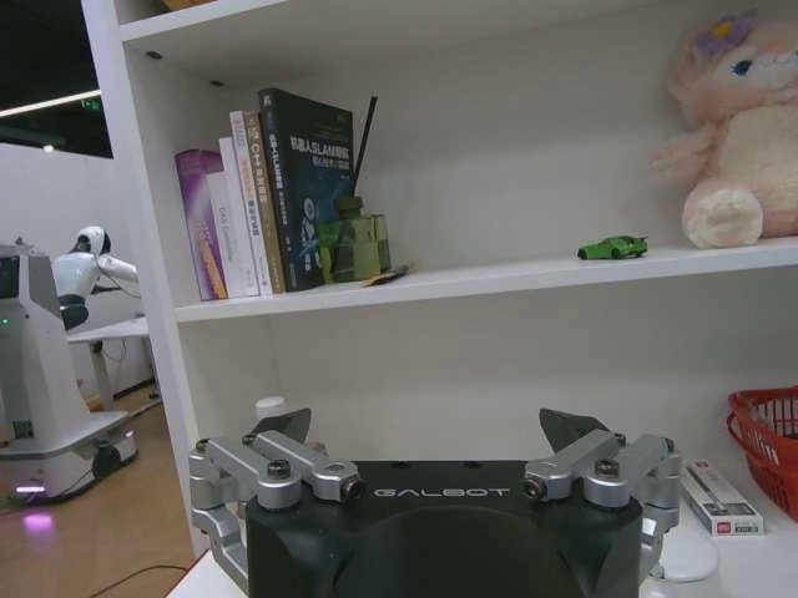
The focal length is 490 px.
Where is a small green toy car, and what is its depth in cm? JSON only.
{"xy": [616, 248], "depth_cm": 53.9}
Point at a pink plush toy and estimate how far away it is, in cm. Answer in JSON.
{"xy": [732, 81], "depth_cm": 57.6}
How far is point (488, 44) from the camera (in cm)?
71.5
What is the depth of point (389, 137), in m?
0.77
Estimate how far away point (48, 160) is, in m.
3.96
